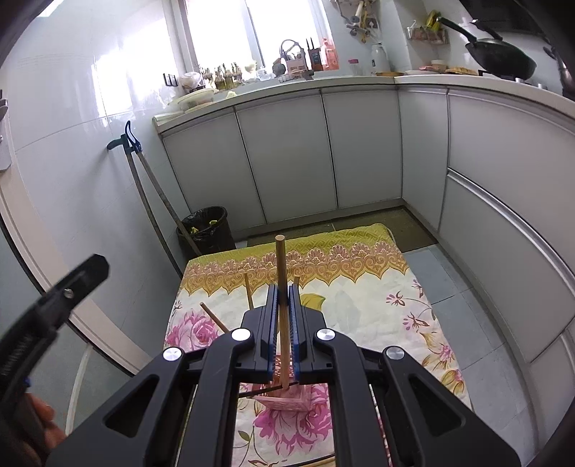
Estimate, in the real 3D scene, the distance from the surface at 100,237 to the surface at 237,298.
A) 0.82m B) 0.47m
Answer: B)
Please report the distance between the lens and the surface at 237,298.
A) 0.51m B) 1.04m C) 2.11m
Answer: A)
What distance separates the surface at 216,119 from the camera?
A) 0.90m B) 0.45m
Answer: A)
please estimate depth for the surface at 174,181
A) 1.72m B) 1.03m C) 2.87m
Answer: B)
Ranking the surface at 100,237 and the surface at 350,138 by distance from the camera, which comes out farther?
A) the surface at 100,237 B) the surface at 350,138
Answer: B)
Give the depth of the surface at 369,141 relative to the camera.
A) 0.49m B) 0.98m
Answer: B)
How much distance lies between the surface at 174,181 and the surface at 350,138, point to point?
A) 0.91m B) 0.44m
Answer: A)
What depth would a depth sensor at the camera report for the surface at 232,339?
A) 0.08m B) 0.11m
Answer: A)
